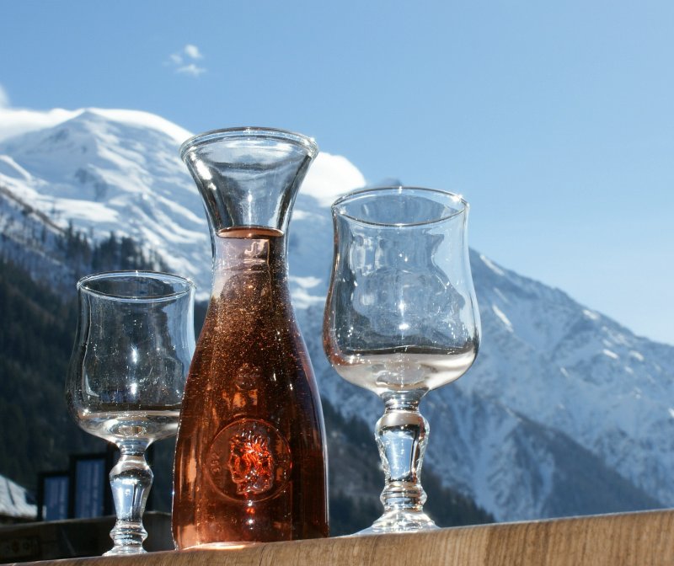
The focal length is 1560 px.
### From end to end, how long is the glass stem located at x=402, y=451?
about 5.7 centimetres

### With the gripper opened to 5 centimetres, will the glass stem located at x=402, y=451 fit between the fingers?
yes

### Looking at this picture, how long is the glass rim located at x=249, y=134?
about 6.6 centimetres

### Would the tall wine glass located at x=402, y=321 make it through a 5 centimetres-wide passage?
no

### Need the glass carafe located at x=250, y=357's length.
about 19.8 centimetres

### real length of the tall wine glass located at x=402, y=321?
about 16.8 centimetres

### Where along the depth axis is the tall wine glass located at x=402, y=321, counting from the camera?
about 75.1 centimetres

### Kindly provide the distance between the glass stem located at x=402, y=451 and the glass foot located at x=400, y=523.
about 3.9 centimetres

